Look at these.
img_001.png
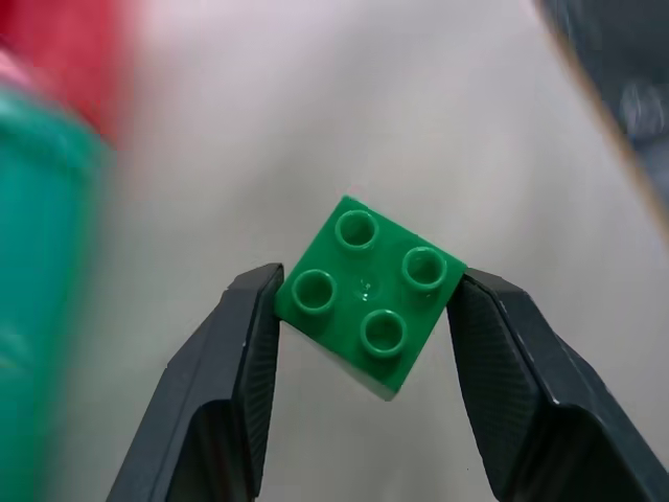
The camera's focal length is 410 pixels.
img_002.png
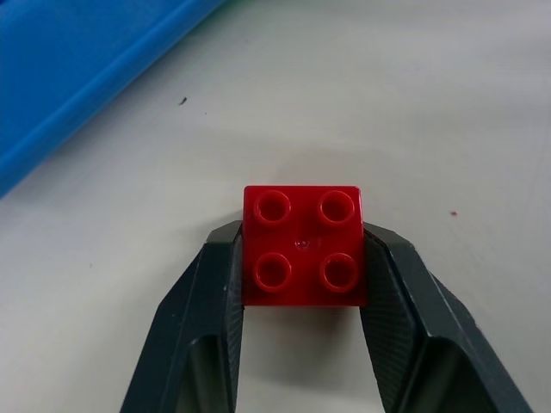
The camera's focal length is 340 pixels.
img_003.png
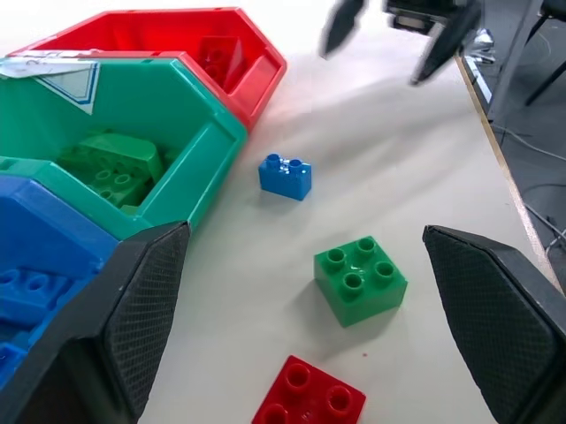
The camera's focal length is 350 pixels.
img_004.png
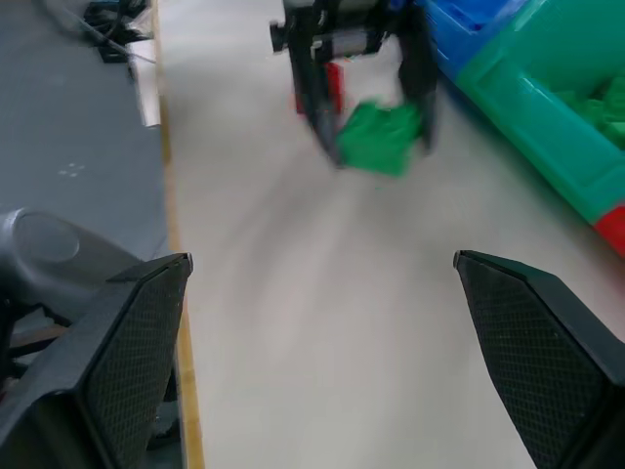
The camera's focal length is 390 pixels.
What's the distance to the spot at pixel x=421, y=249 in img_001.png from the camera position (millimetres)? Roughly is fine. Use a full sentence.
The depth of the spot at pixel x=421, y=249 in img_001.png is 90 mm.
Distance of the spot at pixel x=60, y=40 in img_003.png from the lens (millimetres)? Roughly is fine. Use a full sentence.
The camera depth at the spot at pixel x=60, y=40 in img_003.png is 267 mm.
